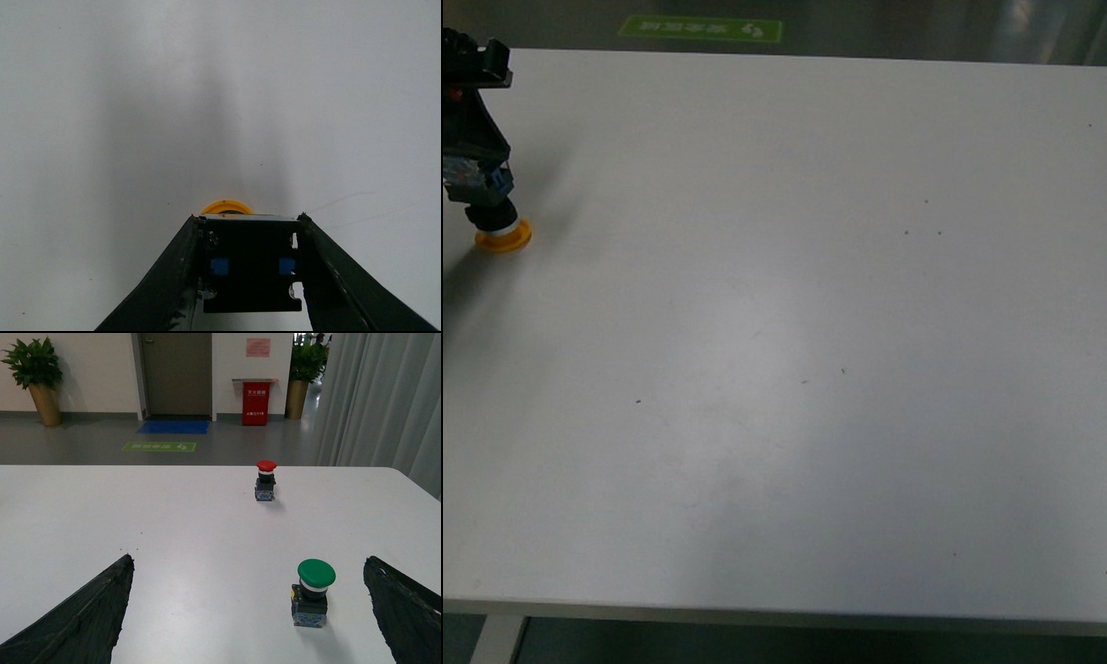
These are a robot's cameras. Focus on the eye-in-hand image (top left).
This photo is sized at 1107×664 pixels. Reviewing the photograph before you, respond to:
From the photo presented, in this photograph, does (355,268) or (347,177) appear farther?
(347,177)

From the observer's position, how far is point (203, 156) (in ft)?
0.534

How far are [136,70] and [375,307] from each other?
0.161 meters

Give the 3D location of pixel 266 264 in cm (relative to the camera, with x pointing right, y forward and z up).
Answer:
(1.5, 8.6, -3.0)

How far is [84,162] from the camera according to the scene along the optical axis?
0.154m

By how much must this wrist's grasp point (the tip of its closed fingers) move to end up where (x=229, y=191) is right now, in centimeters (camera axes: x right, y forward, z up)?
(-0.3, 6.0, 0.9)

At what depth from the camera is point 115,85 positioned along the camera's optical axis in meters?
0.162

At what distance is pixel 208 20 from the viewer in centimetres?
17.5

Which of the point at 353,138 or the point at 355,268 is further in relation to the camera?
the point at 353,138

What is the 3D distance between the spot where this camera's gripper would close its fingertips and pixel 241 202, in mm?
60

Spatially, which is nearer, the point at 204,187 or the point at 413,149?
the point at 204,187

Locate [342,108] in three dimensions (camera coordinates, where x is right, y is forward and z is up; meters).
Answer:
(0.080, 0.179, 0.040)

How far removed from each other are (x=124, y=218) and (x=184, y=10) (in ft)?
0.437

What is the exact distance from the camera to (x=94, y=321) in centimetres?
14.4

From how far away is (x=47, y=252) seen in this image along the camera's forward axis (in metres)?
0.145

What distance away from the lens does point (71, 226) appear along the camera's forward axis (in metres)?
0.148

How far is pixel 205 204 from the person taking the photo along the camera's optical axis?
159 millimetres

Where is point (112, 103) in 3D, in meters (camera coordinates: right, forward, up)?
(-0.063, 0.160, 0.039)

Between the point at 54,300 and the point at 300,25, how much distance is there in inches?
8.69

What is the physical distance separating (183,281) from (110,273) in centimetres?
9.9

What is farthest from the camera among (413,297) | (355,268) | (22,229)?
(413,297)

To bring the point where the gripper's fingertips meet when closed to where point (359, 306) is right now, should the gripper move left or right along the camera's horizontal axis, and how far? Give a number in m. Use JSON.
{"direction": "right", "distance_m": 0.022}

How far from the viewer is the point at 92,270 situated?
14.7cm

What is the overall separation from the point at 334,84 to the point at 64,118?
169 millimetres

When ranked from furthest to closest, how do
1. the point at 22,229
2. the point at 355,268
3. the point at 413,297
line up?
the point at 413,297 > the point at 22,229 > the point at 355,268

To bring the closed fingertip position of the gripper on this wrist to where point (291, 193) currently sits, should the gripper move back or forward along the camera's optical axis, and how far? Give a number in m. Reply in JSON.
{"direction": "forward", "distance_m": 0.065}

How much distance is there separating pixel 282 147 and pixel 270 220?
8.9cm
